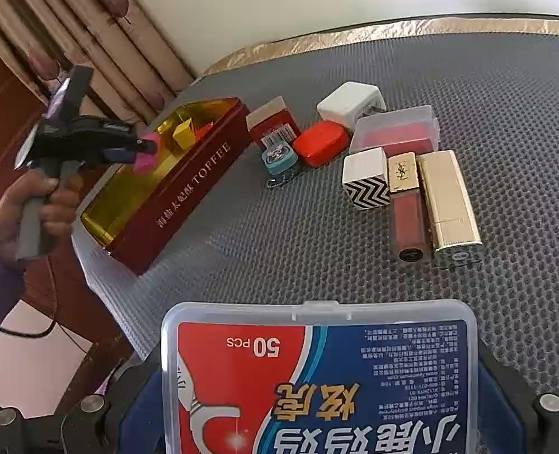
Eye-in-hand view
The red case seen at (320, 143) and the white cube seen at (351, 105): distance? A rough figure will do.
About 5 cm.
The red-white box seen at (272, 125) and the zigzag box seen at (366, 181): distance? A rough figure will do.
About 14 cm.
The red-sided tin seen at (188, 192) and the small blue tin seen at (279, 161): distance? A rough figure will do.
About 12 cm.
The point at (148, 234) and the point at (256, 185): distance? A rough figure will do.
About 13 cm.
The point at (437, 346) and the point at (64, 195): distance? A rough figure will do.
About 34 cm.
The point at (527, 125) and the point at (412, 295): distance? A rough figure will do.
About 17 cm.
